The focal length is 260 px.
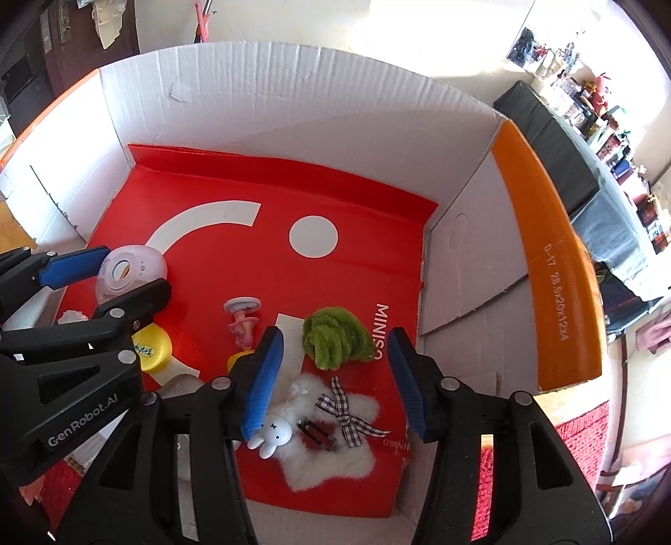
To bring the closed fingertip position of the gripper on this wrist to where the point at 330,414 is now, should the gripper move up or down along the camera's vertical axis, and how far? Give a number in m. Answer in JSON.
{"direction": "down", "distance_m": 0.036}

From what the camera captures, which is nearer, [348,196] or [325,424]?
[325,424]

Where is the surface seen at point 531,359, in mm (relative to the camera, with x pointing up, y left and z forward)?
(-29, -67, 65)

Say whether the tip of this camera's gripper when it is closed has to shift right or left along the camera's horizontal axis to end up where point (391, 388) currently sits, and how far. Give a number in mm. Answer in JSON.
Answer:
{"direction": "right", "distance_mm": 32}

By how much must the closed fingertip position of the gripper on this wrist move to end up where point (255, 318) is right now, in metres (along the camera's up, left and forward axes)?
(0.012, 0.042, 0.003)

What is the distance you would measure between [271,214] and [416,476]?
18.3 cm

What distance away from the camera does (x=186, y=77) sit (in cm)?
10.6

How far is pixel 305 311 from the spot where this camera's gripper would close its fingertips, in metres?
0.03

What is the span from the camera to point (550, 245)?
66 millimetres

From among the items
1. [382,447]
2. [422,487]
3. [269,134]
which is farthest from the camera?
[269,134]

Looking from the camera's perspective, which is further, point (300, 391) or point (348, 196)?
point (348, 196)

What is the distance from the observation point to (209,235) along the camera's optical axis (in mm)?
157

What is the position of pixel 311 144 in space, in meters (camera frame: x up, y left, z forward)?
(0.081, 0.014, 0.149)

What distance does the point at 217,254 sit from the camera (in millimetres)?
152

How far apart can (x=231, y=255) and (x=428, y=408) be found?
0.449 feet

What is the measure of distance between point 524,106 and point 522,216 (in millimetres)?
1015

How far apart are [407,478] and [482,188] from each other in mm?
166

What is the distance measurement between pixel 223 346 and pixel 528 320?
0.475ft

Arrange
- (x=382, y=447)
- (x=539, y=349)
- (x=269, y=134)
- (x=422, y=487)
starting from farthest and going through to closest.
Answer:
(x=269, y=134) > (x=382, y=447) > (x=422, y=487) > (x=539, y=349)

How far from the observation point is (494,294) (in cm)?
9.5

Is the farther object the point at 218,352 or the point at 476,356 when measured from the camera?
the point at 218,352

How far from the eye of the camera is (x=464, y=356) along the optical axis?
106 millimetres

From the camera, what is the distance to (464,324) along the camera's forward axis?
0.11 m

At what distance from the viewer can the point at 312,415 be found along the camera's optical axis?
0.12 metres

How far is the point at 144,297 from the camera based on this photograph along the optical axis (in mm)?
106

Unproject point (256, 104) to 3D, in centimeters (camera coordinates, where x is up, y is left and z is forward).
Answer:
(10.1, 4.6, 12.7)

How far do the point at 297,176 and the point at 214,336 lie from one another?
4.59 inches
